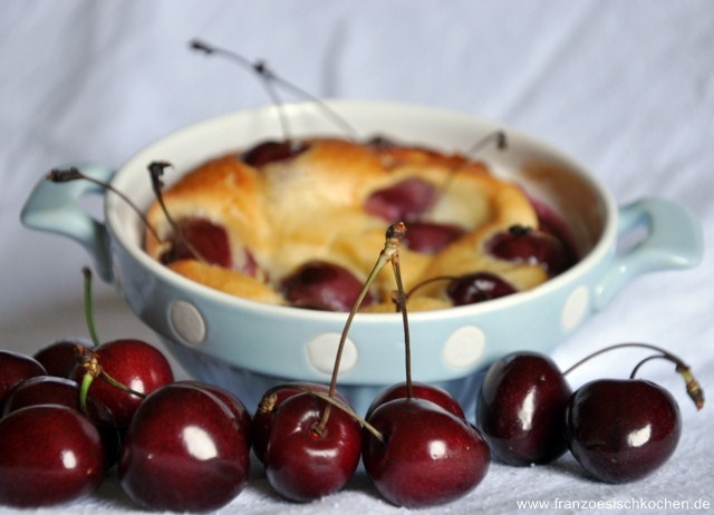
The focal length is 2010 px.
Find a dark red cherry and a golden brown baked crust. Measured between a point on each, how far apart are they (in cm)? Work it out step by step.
Dark red cherry: pixel (183, 452), depth ≈ 40.9 cm
Golden brown baked crust: pixel (339, 219), depth ≈ 53.4 cm
Difference across the image ≈ 5.9 cm
Depth difference = 53.4 − 40.9 = 12.5 cm
Distance = √(difference across the image² + depth difference²) = √(5.9² + 12.5²) = 13.8 cm
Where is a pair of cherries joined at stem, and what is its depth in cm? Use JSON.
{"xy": [380, 439], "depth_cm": 42.0}
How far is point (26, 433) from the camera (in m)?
0.410
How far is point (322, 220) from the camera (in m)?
0.534
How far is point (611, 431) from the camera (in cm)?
43.6
